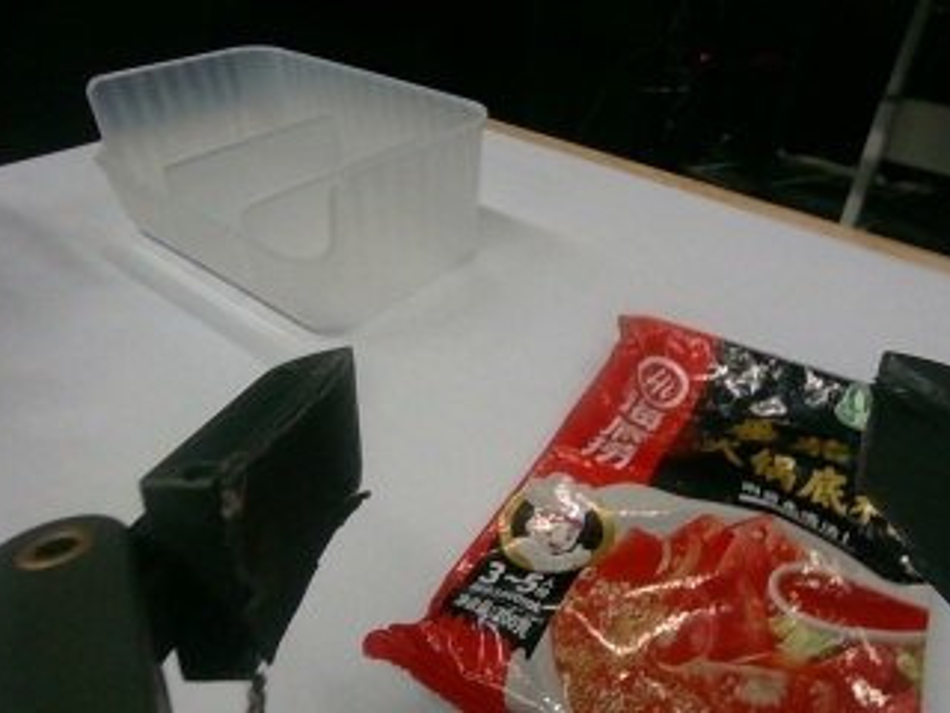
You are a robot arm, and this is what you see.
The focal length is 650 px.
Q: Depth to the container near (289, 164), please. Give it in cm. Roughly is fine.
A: 43 cm
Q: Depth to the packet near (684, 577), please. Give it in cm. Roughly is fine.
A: 21 cm
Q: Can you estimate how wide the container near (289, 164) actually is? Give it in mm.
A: 253 mm
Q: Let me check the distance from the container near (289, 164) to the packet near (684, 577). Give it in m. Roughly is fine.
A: 0.37 m
